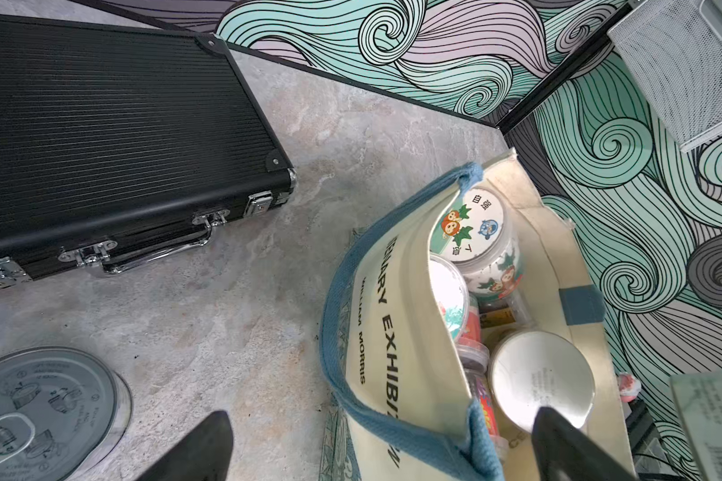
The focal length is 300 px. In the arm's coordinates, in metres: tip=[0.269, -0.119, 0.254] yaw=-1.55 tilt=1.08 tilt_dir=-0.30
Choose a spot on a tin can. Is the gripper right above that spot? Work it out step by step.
Tin can: pixel (45, 403)
Where the gripper would land: (250, 429)
Offset right in the picture ≈ -0.127 m
Offset up in the picture ≈ 0.012 m
Picture right, in the arm's axes = (cos(yaw), sin(yaw)) = (cos(-1.55), sin(-1.55)) = (0.021, -1.000)
Picture up, in the arm's axes = (-sin(yaw), cos(yaw)) = (1.000, 0.021)
Move = offset right × picture right + offset up × picture up = -0.127 × (0.021, -1.000) + 0.012 × (1.000, 0.021) = (0.009, 0.127) m
Target = tip + move = (0.269, -0.119) + (0.009, 0.127) = (0.278, 0.008) m
Distance to move = √(0.009² + 0.127²) = 0.127 m
Lined up (within 0.02 m)? 0.127 ≥ 0.02, so no
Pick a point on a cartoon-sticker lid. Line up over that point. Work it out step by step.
Cartoon-sticker lid: pixel (469, 227)
Where the gripper would land: (250, 429)
Offset right in the picture ≈ 0.135 m
Offset up in the picture ≈ 0.152 m
Picture right, in the arm's axes = (cos(yaw), sin(yaw)) = (cos(-1.55), sin(-1.55)) = (0.021, -1.000)
Picture up, in the arm's axes = (-sin(yaw), cos(yaw)) = (1.000, 0.021)
Move = offset right × picture right + offset up × picture up = 0.135 × (0.021, -1.000) + 0.152 × (1.000, 0.021) = (0.155, -0.132) m
Target = tip + move = (0.269, -0.119) + (0.155, -0.132) = (0.424, -0.251) m
Distance to move = √(0.155² + (-0.132)²) = 0.204 m
Lined up already (within 0.02 m)? 0.204 ≥ 0.02, so no
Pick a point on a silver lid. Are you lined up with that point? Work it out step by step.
Silver lid: pixel (541, 373)
Where the gripper would land: (250, 429)
Offset right in the picture ≈ 0.217 m
Offset up in the picture ≈ 0.040 m
Picture right, in the arm's axes = (cos(yaw), sin(yaw)) = (cos(-1.55), sin(-1.55)) = (0.021, -1.000)
Picture up, in the arm's axes = (-sin(yaw), cos(yaw)) = (1.000, 0.021)
Move = offset right × picture right + offset up × picture up = 0.217 × (0.021, -1.000) + 0.040 × (1.000, 0.021) = (0.045, -0.216) m
Target = tip + move = (0.269, -0.119) + (0.045, -0.216) = (0.314, -0.335) m
Distance to move = √(0.045² + (-0.216)²) = 0.221 m
Lined up (within 0.02 m)? 0.221 ≥ 0.02, so no
